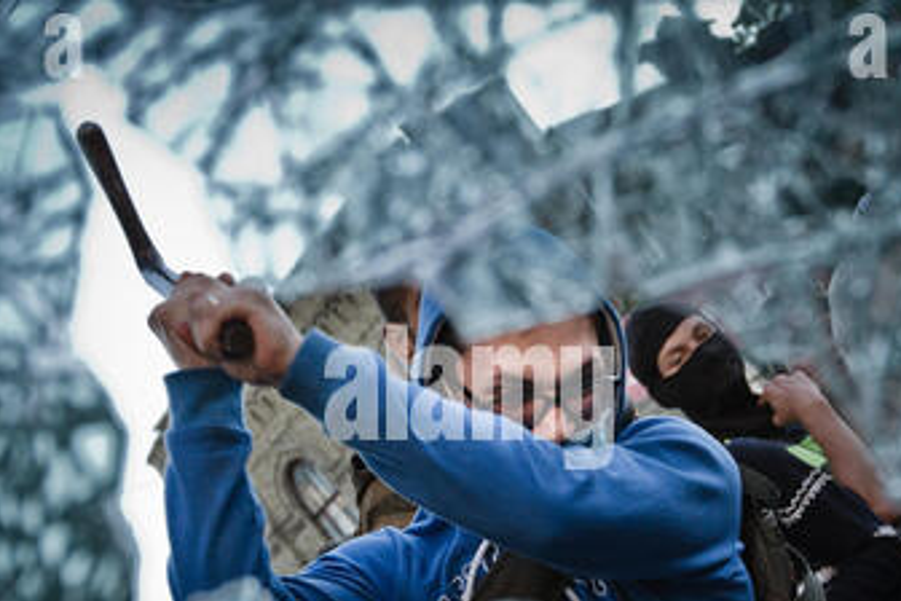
A string stretched from the person in dark clothing at <840, 521> to the black balaclava at <698, 376> would measure 0.37 m.
A string stretched from pixel <634, 537> to pixel <674, 339> would measure 0.86 m.
A string stretched from pixel <789, 293> to pixel <837, 154> would measure 0.13 m.
Measured from the camera, the closer of the person in dark clothing at <840, 521> and pixel <634, 537> is pixel <634, 537>.
Looking through the camera, the black balaclava is about 1.85 m away.
From the camera's viewpoint, the farther of pixel <674, 339> and pixel <789, 293> is pixel <674, 339>.
In this image, the depth of pixel <837, 154> is roughly 0.88 m.
